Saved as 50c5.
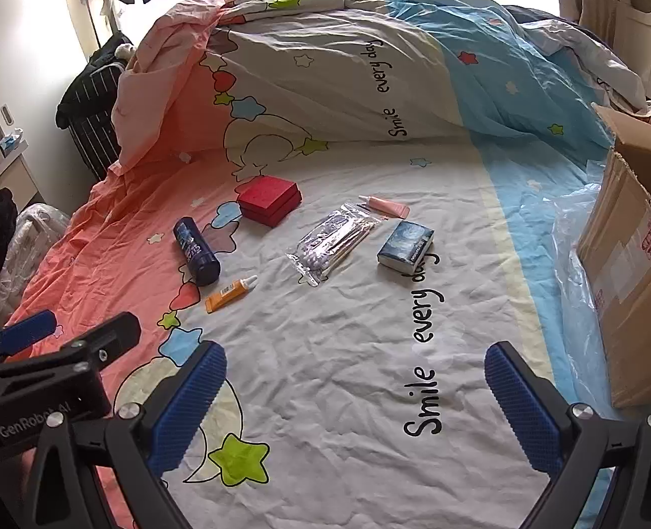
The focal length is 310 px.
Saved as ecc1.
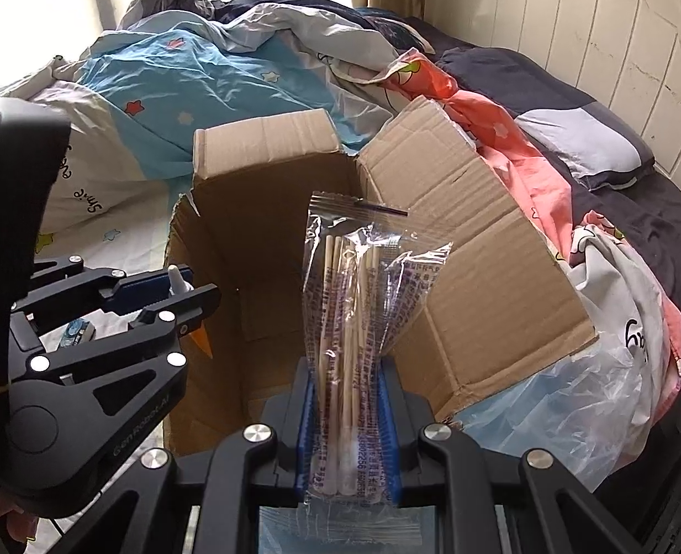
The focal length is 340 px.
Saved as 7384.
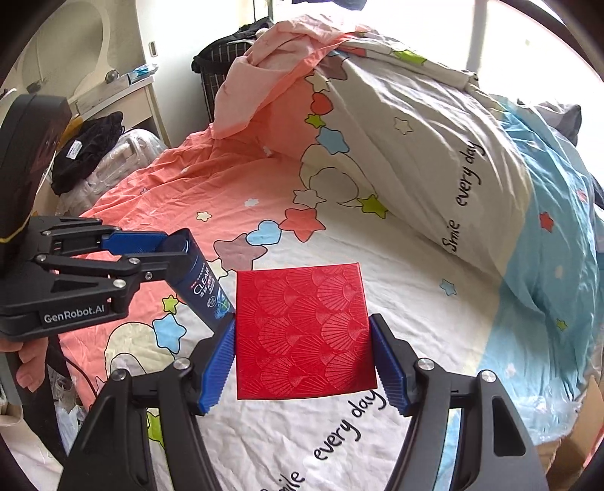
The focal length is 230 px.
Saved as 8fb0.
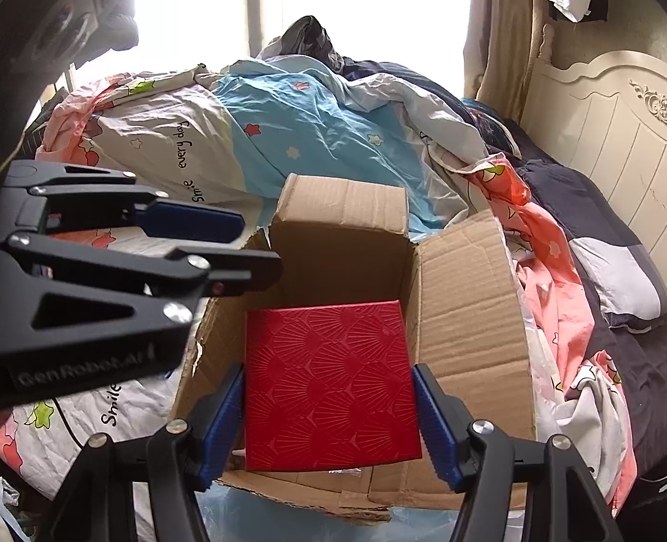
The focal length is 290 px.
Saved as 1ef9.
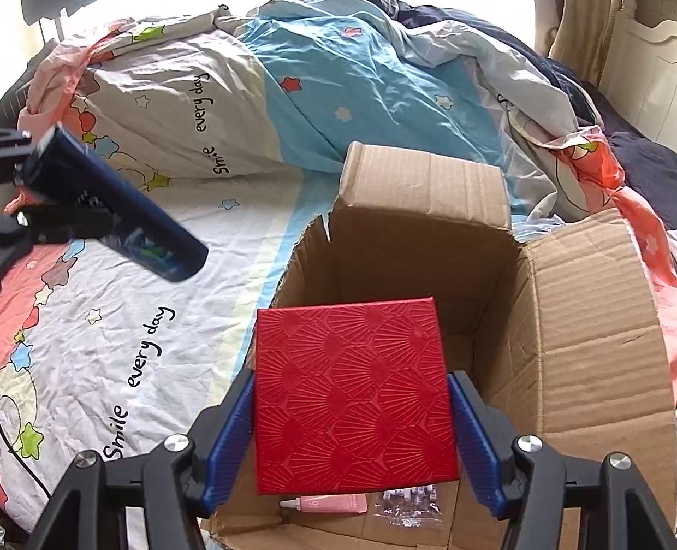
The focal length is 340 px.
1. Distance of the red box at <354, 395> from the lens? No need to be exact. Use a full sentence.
The distance from the camera to the red box at <354, 395> is 0.10 m.
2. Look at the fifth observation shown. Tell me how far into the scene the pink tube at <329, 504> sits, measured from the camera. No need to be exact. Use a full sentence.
The pink tube at <329, 504> appears at a camera distance of 0.25 m.
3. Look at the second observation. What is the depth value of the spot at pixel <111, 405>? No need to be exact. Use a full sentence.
The camera sees the spot at pixel <111, 405> at a depth of 0.09 m.
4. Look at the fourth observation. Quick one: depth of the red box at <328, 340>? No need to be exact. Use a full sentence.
As far as I can tell, the red box at <328, 340> is 0.11 m from the camera.
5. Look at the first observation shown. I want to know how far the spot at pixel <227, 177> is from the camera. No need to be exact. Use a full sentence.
The range from the camera to the spot at pixel <227, 177> is 0.54 m.
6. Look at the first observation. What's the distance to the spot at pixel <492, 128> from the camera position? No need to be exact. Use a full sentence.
In camera coordinates, the spot at pixel <492, 128> has a depth of 0.45 m.
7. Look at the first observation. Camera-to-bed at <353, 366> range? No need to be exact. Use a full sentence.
The depth of the bed at <353, 366> is 0.28 m.
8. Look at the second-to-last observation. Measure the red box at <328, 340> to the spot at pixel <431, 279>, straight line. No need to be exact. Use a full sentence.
From the red box at <328, 340> to the spot at pixel <431, 279> it is 0.14 m.
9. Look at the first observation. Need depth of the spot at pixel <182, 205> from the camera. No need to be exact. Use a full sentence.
The distance between the lens and the spot at pixel <182, 205> is 0.51 m.
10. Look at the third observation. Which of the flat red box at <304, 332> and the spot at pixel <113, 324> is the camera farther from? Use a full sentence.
Seen from the camera, of the flat red box at <304, 332> and the spot at pixel <113, 324> the further one is the spot at pixel <113, 324>.
